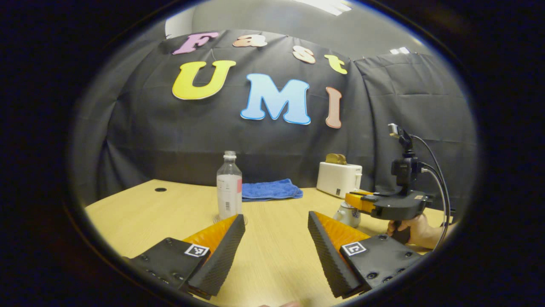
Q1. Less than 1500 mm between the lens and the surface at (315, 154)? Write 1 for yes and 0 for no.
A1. 1

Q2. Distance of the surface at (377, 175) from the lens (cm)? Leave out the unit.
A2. 71.3

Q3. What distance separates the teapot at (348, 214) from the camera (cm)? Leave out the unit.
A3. 27.9

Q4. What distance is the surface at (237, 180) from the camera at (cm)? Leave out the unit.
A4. 31.2

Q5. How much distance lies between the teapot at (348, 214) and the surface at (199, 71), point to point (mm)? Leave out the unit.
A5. 989

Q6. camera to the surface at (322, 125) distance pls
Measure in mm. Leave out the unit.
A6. 759

